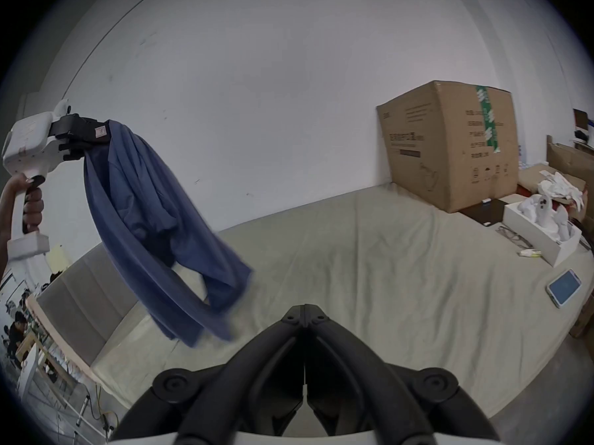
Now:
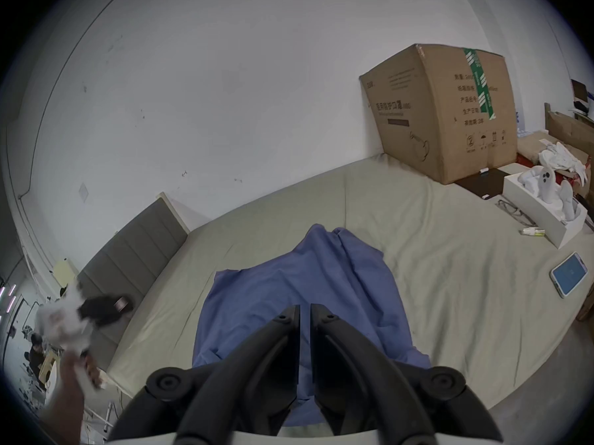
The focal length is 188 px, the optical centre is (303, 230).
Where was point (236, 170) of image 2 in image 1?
[250, 185]
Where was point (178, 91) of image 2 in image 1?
[203, 99]
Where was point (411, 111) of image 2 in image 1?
[424, 143]
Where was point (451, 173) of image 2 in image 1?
[456, 203]
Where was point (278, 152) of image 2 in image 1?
[292, 172]
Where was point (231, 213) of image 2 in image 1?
[239, 225]
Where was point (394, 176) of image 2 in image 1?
[403, 204]
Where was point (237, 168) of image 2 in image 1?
[251, 182]
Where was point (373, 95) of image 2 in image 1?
[387, 126]
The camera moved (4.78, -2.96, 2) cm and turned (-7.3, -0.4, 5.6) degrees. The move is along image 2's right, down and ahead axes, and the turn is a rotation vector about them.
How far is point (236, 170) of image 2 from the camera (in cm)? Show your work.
Same point in image 1: (250, 185)
Lens distortion: small
With the camera's turn undone = (250, 185) rotated by (7.3, 0.4, -5.6) degrees = (244, 165)
Disparity in x = 244 - 236 = 8 px, too small to triangulate
Depth by eye ~ 109.4 cm
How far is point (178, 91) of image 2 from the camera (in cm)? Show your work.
Same point in image 1: (203, 99)
Lens distortion: too large to triangulate
Depth by eye ~ 77.9 cm
